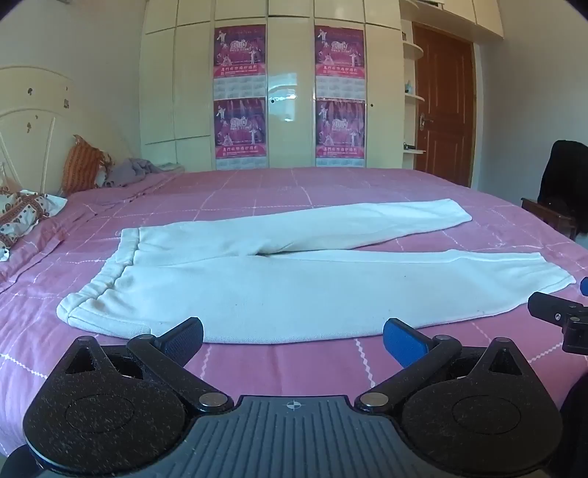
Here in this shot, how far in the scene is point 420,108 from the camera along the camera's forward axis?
2355 mm

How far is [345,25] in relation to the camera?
62.92 inches

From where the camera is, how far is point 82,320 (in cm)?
26.4

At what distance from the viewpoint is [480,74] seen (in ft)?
7.039

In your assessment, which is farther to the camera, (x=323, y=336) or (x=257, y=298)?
(x=257, y=298)

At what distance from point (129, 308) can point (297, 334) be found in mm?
229

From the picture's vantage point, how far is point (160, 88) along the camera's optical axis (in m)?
1.677

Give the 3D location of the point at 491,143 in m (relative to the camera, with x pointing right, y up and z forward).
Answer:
(2.215, 1.263, 2.349)

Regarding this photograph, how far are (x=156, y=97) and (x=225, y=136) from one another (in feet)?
2.256

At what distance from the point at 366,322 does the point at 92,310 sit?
344 mm

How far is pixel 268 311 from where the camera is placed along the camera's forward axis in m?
0.327

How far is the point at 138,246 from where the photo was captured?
1.576 feet

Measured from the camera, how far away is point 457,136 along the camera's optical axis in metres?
2.500

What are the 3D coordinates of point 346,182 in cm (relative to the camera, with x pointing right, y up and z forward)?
(20.1, 28.6, 104.2)

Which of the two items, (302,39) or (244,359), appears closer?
(244,359)

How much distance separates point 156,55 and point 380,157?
2.027 metres

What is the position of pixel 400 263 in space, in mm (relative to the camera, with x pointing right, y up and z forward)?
(177, -12, 441)

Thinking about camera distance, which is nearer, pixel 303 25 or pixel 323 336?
pixel 323 336

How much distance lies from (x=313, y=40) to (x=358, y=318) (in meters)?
2.187

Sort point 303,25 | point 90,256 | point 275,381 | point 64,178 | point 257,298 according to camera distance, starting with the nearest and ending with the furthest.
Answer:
point 275,381 → point 257,298 → point 90,256 → point 64,178 → point 303,25

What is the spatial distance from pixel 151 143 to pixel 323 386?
2.255 metres

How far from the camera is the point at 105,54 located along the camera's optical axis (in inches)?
41.66

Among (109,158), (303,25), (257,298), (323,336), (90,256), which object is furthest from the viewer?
(303,25)
